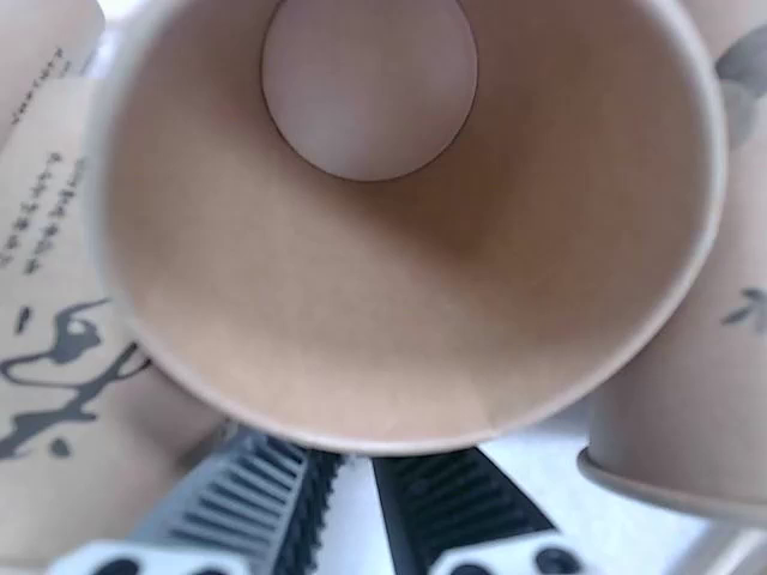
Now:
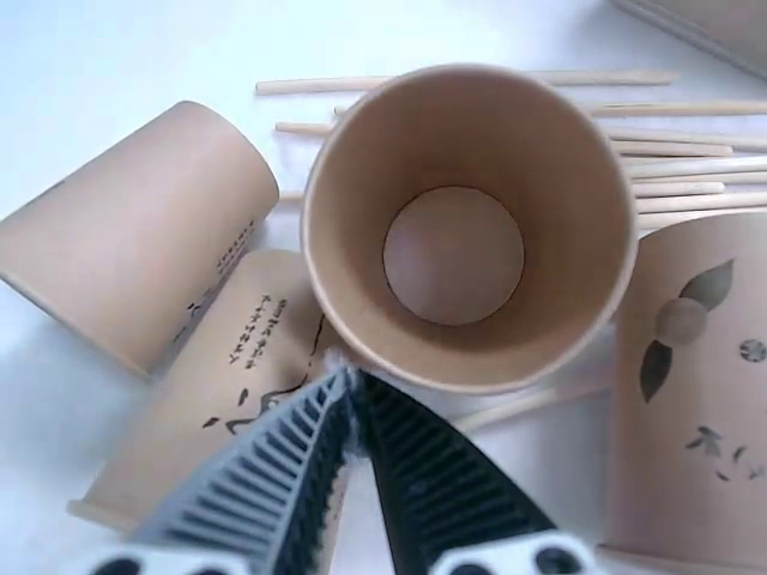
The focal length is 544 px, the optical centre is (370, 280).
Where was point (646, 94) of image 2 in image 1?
out of view
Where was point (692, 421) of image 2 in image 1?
[732, 280]
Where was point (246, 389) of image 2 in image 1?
[27, 308]
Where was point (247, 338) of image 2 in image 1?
[25, 224]
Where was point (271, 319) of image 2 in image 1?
[63, 190]
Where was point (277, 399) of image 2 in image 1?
[85, 317]
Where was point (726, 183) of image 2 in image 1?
out of view
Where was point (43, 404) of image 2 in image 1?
out of view
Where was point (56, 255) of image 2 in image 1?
out of view
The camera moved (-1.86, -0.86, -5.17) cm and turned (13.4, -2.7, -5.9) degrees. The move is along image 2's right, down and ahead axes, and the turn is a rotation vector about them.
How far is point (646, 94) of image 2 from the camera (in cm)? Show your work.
Match in image 1: out of view, so can't triangulate
Estimated depth ≈ 21.5 cm
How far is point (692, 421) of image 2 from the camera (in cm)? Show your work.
Match in image 1: (732, 280)
Lens distortion: small
With the camera's turn undone = (732, 280) rotated by (-13.4, 2.7, 5.9) degrees = (776, 454)
Disparity in x = 776 - 692 = 84 px
Pixels from centre = 776 - 370 = 406 px
Depth = (focal length * move right - pixels from centre * move ahead) / disparity = (544 * (-1.86) - 406 * (-5.17)) / 84 = (-1011.84 - (-2099.02)) / 84 = 1087.18 / 84 = 12.9 cm
